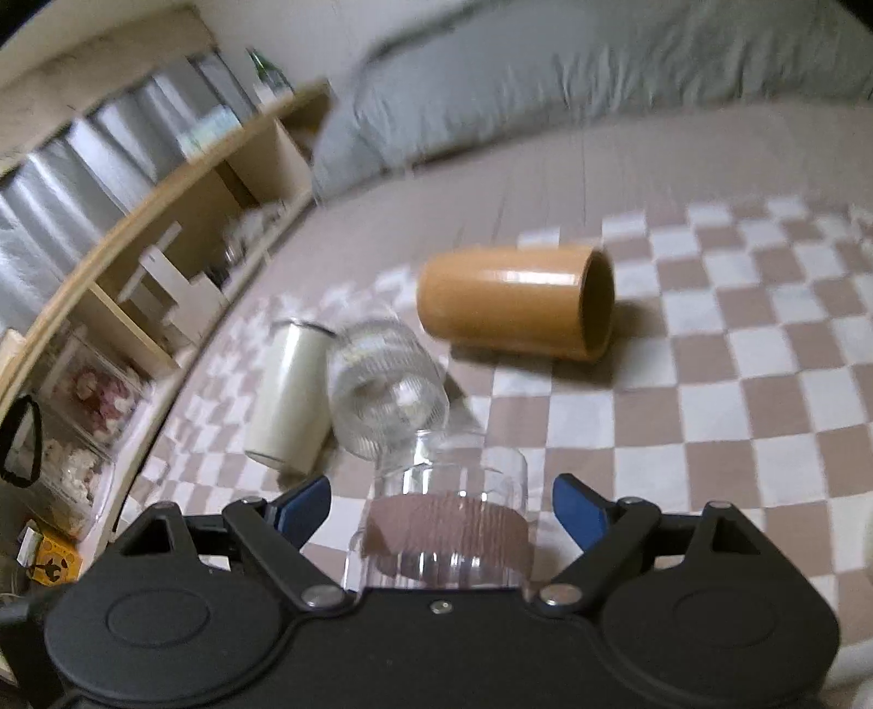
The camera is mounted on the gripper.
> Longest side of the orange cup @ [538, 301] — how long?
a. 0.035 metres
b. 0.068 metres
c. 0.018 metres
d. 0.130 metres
d
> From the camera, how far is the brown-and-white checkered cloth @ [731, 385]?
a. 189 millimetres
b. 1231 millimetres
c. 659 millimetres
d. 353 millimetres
a
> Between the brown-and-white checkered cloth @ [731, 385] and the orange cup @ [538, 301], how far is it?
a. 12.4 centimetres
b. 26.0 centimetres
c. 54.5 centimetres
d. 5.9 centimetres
a
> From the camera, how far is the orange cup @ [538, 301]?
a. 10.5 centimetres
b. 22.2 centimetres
b
